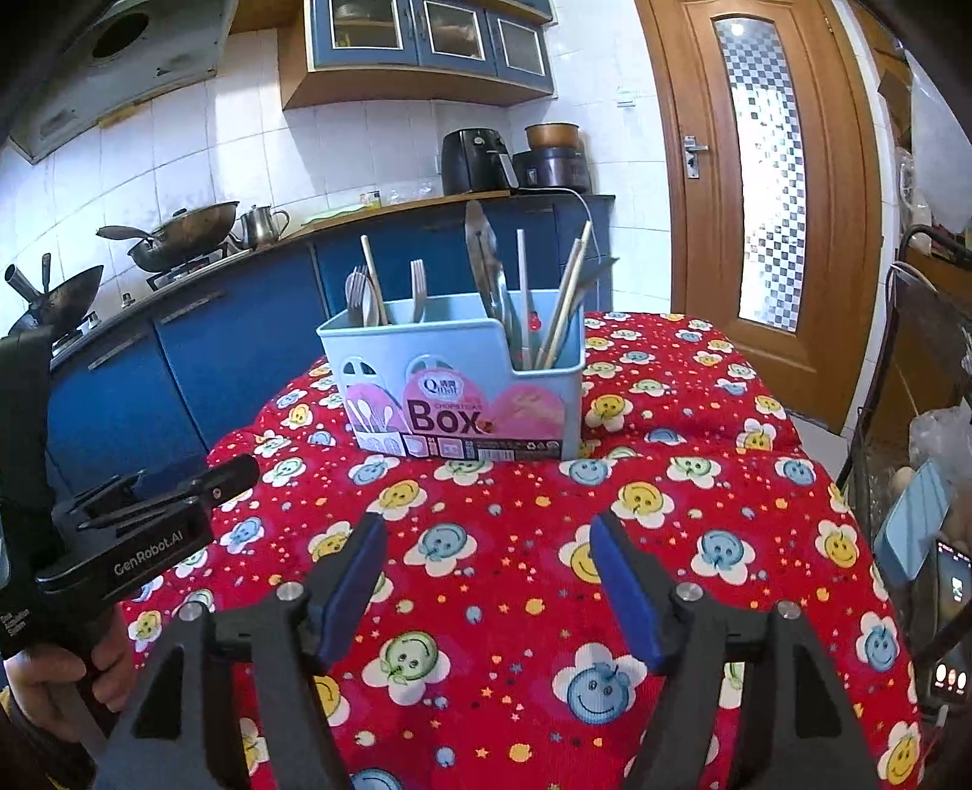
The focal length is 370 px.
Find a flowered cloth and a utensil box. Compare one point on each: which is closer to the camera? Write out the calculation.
Flowered cloth: pixel (491, 670), depth ~ 13.9 cm
Utensil box: pixel (437, 388), depth ~ 24.6 cm
Depths: 13.9 < 24.6
Closer to the camera: flowered cloth
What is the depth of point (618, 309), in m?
1.582
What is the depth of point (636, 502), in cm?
21.1
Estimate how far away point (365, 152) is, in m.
1.064
